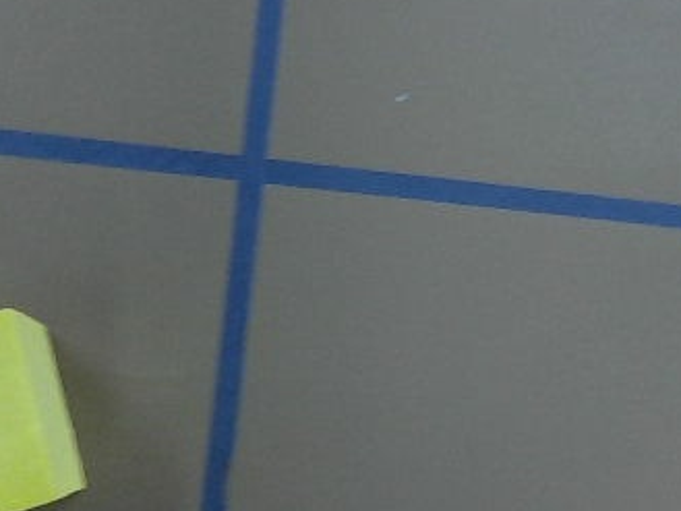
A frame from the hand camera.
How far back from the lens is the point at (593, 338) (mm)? 389mm from the camera.
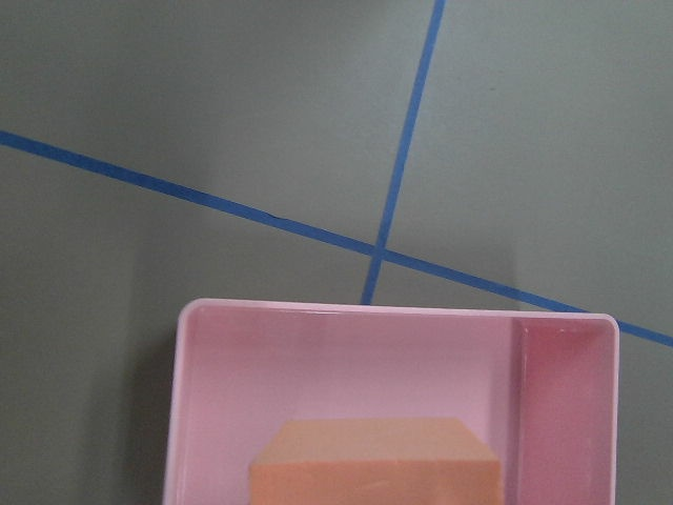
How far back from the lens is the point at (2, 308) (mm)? 334mm from the camera.
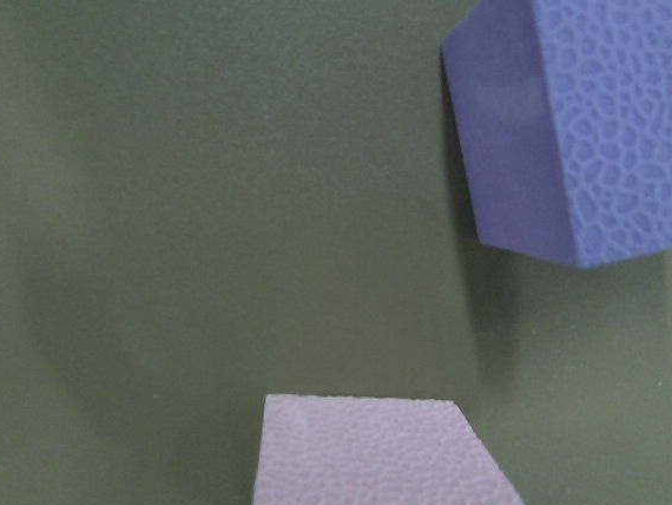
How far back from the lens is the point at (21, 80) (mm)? 153mm from the camera.
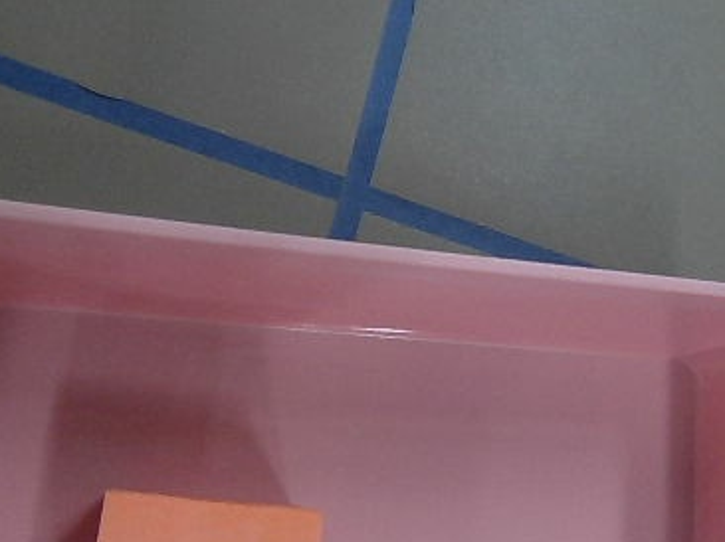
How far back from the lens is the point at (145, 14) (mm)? 353mm from the camera.
